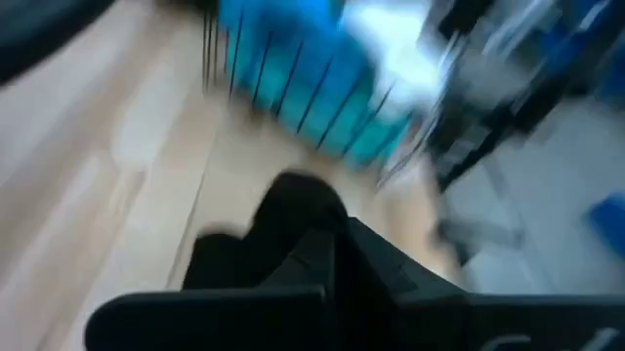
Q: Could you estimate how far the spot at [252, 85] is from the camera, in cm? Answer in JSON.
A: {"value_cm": 34.2}
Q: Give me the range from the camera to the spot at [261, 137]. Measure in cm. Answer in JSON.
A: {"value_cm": 33.6}
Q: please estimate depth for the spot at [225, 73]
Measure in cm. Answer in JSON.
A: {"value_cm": 37.6}
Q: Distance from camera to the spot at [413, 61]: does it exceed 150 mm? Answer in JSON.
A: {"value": true}
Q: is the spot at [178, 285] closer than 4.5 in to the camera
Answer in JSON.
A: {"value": false}
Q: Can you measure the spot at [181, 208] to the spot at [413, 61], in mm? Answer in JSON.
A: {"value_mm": 251}
